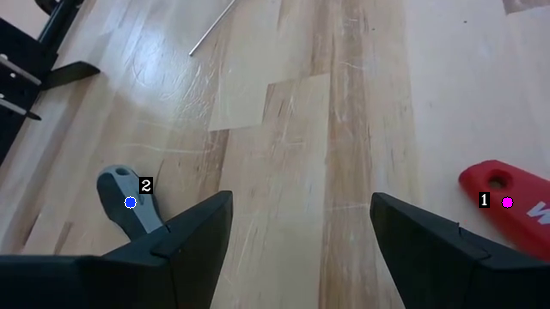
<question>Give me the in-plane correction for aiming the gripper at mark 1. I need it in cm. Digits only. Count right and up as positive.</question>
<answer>7.7, 0.4</answer>
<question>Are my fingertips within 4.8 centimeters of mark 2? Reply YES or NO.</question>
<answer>NO.</answer>
